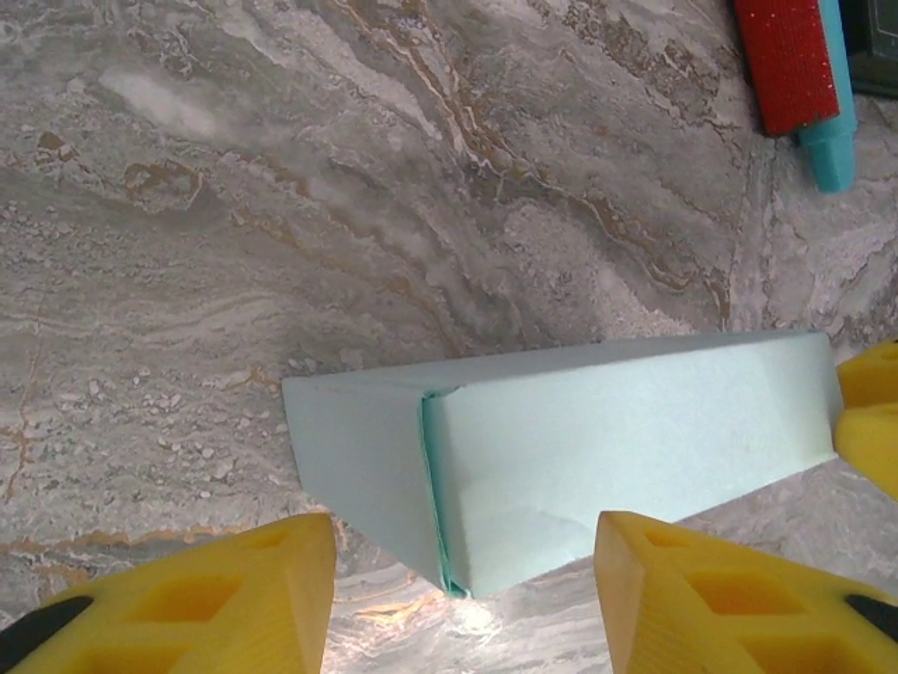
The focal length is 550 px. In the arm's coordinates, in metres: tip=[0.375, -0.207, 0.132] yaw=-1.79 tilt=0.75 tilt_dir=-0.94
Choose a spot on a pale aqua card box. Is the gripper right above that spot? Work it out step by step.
Pale aqua card box: pixel (604, 435)
Spot straight below the gripper: (404, 518)
Offset right in the image ≈ 0.045 m
Offset up in the image ≈ 0.015 m
Image right, in the arm's axes = (cos(yaw), sin(yaw)) = (cos(-1.79), sin(-1.79)) = (-0.217, -0.976)
Image up, in the arm's axes = (-sin(yaw), cos(yaw)) = (0.976, -0.217)
Move = offset right × image right + offset up × image up = 0.045 × (-0.217, -0.976) + 0.015 × (0.976, -0.217) = (0.005, -0.047) m
Target = tip + move = (0.375, -0.207) + (0.005, -0.047) = (0.380, -0.254) m
Distance to move = √(0.005² + (-0.047)²) = 0.047 m
Lined up (within 0.02 m)? 0.047 ≥ 0.02, so no
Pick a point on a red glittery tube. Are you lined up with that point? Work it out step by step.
Red glittery tube: pixel (793, 63)
Spot straight below the gripper: (404, 518)
Offset right in the image ≈ 0.281 m
Offset up in the image ≈ 0.217 m
Image right, in the arm's axes = (cos(yaw), sin(yaw)) = (cos(-1.79), sin(-1.79)) = (-0.217, -0.976)
Image up, in the arm's axes = (-sin(yaw), cos(yaw)) = (0.976, -0.217)
Move = offset right × image right + offset up × image up = 0.281 × (-0.217, -0.976) + 0.217 × (0.976, -0.217) = (0.151, -0.321) m
Target = tip + move = (0.375, -0.207) + (0.151, -0.321) = (0.526, -0.528) m
Distance to move = √(0.151² + (-0.321)²) = 0.355 m
Lined up (within 0.02 m)? 0.355 ≥ 0.02, so no
